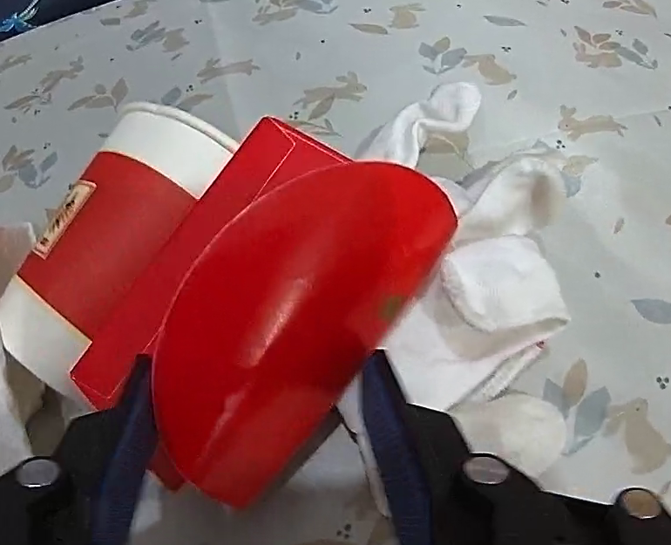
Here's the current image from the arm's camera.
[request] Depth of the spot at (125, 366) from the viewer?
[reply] 121 mm
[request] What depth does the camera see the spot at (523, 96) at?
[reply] 203 mm
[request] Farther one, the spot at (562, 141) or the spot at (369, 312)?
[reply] The spot at (562, 141)
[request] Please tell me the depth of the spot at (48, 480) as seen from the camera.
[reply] 71 mm
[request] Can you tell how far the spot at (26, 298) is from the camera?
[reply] 133 mm
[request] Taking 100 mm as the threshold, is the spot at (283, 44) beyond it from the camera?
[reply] Yes
